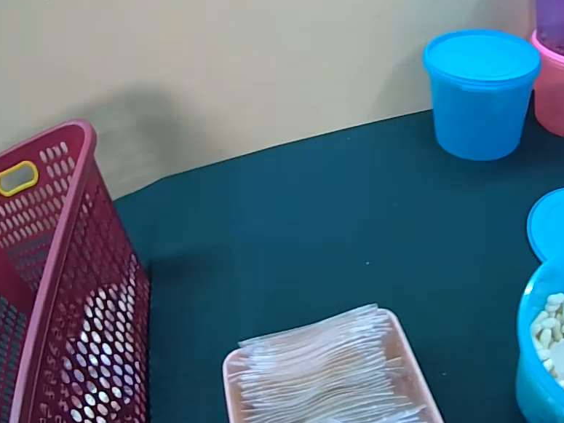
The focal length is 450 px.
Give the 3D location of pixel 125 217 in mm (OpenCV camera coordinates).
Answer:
(-326, 11, 880)

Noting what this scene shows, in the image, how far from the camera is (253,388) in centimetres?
47.8

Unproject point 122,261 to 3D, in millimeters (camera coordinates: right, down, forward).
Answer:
(-249, 71, 652)

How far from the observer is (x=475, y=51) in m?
0.671

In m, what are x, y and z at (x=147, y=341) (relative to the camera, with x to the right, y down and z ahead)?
(-0.225, 0.197, 0.668)

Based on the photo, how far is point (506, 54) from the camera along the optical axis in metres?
0.650

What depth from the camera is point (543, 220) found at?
1.997 ft

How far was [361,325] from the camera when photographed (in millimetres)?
500

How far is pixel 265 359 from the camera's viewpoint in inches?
19.52

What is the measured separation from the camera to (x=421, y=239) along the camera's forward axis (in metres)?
0.700

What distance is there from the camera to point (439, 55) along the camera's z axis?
0.702 metres

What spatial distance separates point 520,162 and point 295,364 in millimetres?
562

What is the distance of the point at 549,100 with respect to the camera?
29.42 inches
